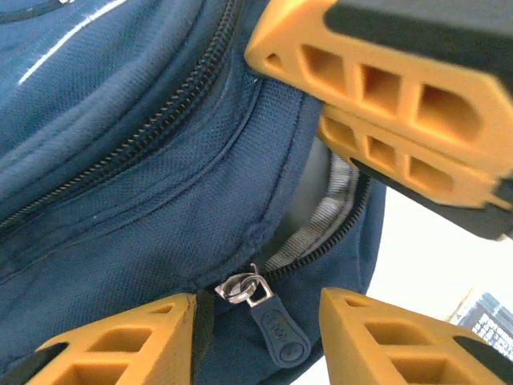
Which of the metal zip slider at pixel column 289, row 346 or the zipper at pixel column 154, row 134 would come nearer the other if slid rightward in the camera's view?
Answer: The zipper
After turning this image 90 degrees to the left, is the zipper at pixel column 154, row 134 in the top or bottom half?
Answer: Bottom
